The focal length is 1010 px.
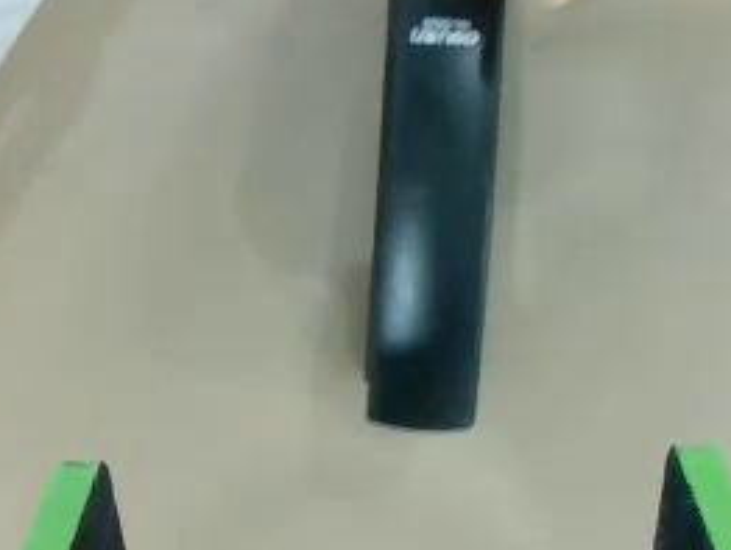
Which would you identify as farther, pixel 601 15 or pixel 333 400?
pixel 333 400

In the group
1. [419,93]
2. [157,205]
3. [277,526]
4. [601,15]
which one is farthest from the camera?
[277,526]

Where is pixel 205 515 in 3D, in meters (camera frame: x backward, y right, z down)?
(-0.322, -0.052, 0.079)

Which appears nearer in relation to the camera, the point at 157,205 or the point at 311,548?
the point at 157,205

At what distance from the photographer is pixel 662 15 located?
10.67 inches

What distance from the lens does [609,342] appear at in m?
0.30

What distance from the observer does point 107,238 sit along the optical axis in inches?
11.79

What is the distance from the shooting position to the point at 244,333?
0.998 feet

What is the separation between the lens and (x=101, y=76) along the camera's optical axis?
0.940ft

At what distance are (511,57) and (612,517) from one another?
0.488 feet

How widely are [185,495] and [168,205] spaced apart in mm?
96

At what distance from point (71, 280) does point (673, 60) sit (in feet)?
0.63

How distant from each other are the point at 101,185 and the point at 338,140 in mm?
73

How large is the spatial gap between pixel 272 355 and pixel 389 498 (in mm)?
59

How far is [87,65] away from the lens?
0.29 metres

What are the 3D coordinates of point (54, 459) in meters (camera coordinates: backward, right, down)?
(-0.321, -0.102, 0.062)

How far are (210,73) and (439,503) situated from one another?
0.491 feet

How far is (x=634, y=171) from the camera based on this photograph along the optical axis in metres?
0.28

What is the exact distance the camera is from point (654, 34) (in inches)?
10.74

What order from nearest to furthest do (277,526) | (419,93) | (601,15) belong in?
1. (419,93)
2. (601,15)
3. (277,526)

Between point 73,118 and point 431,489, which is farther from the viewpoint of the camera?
point 431,489

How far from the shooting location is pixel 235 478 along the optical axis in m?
0.32

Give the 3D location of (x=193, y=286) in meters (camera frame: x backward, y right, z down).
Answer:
(-0.301, -0.051, 0.004)
